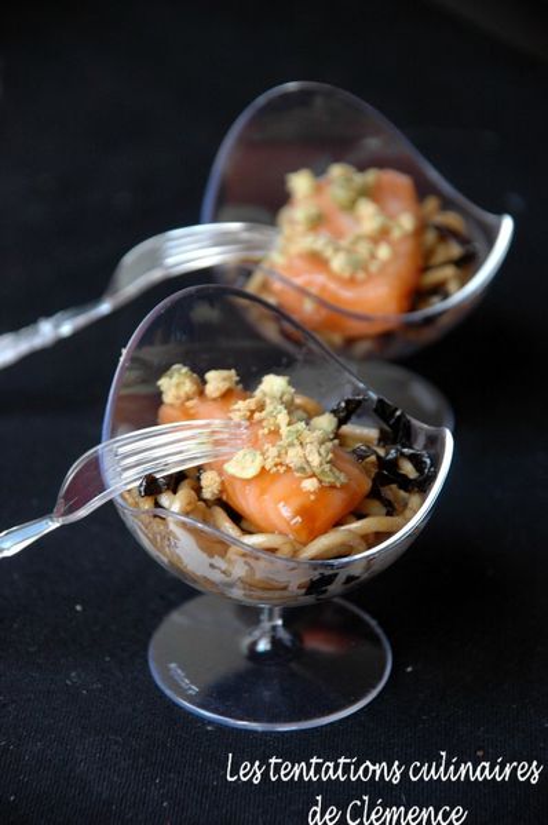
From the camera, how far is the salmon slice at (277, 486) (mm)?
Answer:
~388mm
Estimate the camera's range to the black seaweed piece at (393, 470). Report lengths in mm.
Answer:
~404mm
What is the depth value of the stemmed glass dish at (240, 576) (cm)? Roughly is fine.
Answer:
~38cm
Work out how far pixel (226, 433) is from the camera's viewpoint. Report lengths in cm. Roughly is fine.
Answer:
~40cm
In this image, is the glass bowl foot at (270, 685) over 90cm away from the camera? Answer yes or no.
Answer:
no
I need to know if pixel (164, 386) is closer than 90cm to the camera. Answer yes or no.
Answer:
yes
